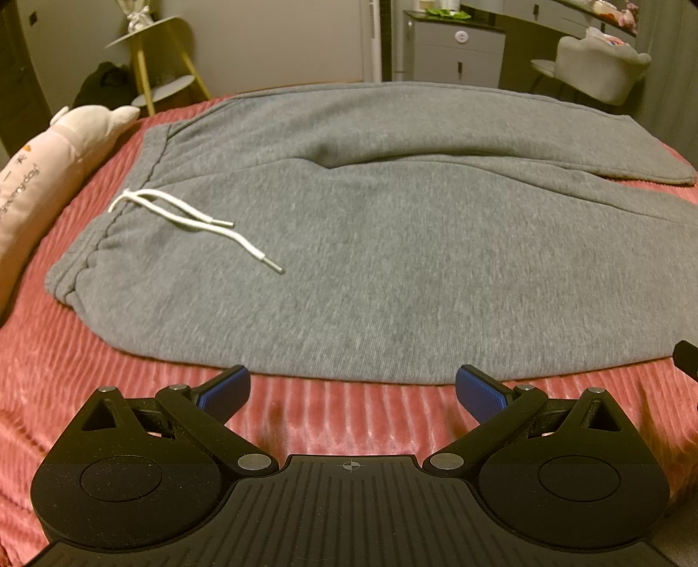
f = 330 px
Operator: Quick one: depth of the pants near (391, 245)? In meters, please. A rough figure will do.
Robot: Maybe 0.27 m.
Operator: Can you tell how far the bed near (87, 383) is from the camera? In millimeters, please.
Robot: 196 mm.
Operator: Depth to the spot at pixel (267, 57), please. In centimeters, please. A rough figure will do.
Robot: It's roughly 144 cm from the lens.
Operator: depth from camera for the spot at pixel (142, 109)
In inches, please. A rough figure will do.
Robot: It's roughly 49 in from the lens.
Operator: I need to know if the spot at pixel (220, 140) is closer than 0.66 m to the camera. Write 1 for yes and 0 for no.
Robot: 1
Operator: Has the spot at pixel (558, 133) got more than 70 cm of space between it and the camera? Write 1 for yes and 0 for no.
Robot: 0
